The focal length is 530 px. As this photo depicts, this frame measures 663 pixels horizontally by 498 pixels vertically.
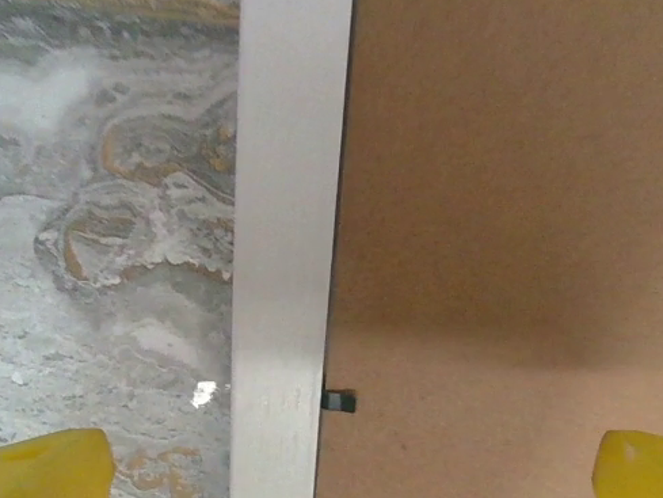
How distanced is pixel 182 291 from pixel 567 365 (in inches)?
3.65

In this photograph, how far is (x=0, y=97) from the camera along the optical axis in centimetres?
11.6

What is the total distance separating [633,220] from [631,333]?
0.027 m

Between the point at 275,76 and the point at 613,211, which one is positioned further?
the point at 613,211

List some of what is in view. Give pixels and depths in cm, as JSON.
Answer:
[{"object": "bench", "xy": [41, 205], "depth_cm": 12.2}]

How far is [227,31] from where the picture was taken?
111 mm

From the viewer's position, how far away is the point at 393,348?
12.3 centimetres

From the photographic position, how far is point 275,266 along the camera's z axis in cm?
10.2

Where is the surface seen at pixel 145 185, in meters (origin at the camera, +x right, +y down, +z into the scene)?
(-0.041, -0.014, 0.120)

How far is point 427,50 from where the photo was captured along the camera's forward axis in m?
0.105

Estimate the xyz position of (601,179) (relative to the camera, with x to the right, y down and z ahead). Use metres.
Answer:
(0.057, -0.015, 0.111)

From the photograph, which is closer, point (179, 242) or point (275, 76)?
point (275, 76)

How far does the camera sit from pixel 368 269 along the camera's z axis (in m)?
0.117

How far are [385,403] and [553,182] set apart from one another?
0.208 feet

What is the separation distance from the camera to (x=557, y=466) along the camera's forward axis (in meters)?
0.131

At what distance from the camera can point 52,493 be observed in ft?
0.254

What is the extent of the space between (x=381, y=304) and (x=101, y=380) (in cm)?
7.4

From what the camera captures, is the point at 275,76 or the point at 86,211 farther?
the point at 86,211
